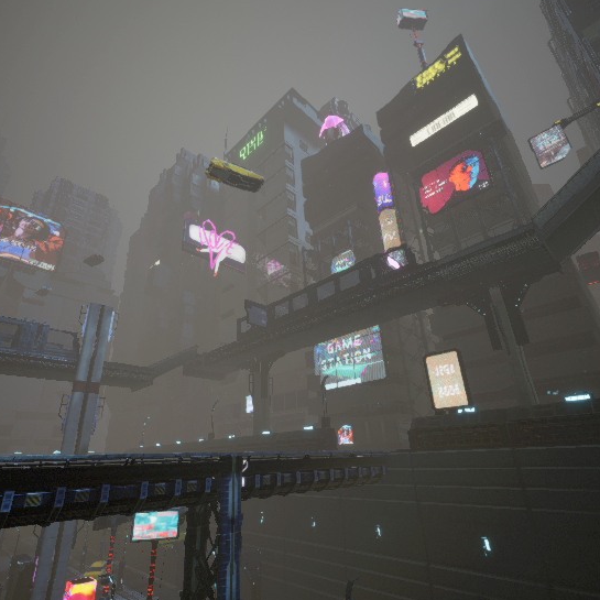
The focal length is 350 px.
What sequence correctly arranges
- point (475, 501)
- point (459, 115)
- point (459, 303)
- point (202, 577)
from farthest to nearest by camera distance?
1. point (459, 115)
2. point (459, 303)
3. point (475, 501)
4. point (202, 577)

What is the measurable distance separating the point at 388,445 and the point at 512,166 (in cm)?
3073

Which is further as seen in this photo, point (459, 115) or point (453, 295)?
point (459, 115)

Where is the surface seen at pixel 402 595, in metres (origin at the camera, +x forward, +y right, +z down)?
(21.05, 6.10, 17.70)

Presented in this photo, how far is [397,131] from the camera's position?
151 ft

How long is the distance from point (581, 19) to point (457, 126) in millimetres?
11980

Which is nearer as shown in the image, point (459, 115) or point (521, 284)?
point (521, 284)

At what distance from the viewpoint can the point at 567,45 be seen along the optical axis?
37.0 meters

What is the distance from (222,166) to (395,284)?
1586 centimetres

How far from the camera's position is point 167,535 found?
19356mm

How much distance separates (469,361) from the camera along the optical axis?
33520mm

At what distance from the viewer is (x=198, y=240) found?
63.5 metres

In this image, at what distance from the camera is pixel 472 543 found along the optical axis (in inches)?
764

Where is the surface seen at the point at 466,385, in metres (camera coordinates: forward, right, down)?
(23.13, 10.69, 5.56)

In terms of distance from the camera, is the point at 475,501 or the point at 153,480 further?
the point at 475,501

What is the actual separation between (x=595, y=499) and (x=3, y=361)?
137ft

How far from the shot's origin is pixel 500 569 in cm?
1828

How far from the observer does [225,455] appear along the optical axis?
47.4 feet

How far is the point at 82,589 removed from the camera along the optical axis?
35.1 m

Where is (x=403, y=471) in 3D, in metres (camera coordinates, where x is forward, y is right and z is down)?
(22.81, 6.63, 11.08)

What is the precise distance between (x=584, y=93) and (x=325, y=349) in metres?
42.3

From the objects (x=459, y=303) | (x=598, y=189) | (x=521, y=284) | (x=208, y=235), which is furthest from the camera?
(x=208, y=235)

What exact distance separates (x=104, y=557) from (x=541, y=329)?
198 feet
